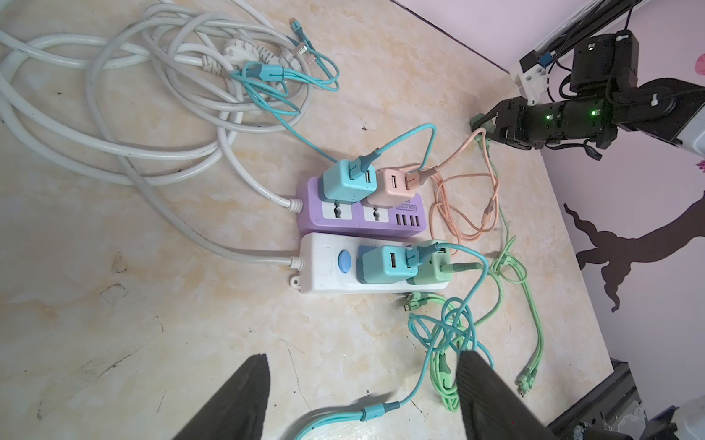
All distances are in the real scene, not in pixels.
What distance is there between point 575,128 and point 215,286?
49.4 cm

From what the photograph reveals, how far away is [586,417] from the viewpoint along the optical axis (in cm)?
46.0

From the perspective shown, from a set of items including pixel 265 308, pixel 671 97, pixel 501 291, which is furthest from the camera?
pixel 501 291

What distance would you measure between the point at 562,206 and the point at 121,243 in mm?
894

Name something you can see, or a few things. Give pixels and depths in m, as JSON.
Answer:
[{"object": "white power strip", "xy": [324, 271], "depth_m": 0.263}, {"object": "purple power strip", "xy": [338, 214], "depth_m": 0.291}]

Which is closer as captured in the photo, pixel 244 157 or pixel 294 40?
pixel 244 157

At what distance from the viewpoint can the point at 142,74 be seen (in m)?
0.253

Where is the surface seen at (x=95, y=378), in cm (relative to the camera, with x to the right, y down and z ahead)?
(-16.5, 9.5, 19.1)

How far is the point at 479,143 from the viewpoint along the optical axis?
1.771 feet

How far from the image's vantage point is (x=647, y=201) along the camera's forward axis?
0.592m

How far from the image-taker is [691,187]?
537 millimetres

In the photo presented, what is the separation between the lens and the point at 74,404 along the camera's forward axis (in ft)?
0.602

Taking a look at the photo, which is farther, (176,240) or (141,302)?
(176,240)

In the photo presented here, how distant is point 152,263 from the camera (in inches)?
8.73

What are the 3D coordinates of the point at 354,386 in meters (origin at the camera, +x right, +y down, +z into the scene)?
(0.003, 0.151, 0.280)

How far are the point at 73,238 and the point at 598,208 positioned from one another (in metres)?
0.917

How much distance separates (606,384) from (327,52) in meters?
0.758

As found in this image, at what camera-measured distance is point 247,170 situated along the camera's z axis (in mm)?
280
